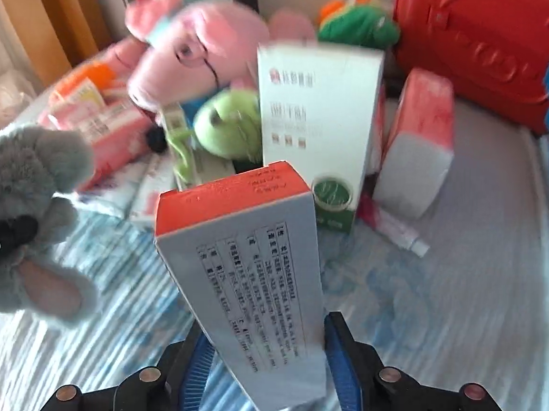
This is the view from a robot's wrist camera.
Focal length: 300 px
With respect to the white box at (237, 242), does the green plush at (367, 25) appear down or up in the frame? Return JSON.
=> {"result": "up"}
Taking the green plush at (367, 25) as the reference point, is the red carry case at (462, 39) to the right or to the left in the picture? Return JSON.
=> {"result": "right"}
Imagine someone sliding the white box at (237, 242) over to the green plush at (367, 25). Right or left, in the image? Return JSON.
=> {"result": "right"}
